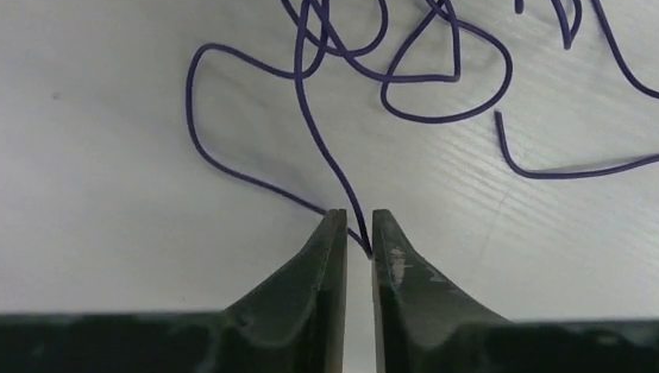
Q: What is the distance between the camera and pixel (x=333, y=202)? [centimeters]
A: 17.0 centimeters
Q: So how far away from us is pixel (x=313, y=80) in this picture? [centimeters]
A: 15.6 centimeters
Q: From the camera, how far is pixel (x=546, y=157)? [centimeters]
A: 15.8 centimeters
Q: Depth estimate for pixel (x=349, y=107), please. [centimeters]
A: 15.8 centimeters
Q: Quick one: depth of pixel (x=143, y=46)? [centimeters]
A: 15.7 centimeters
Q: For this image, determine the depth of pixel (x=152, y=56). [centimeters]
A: 15.8 centimeters
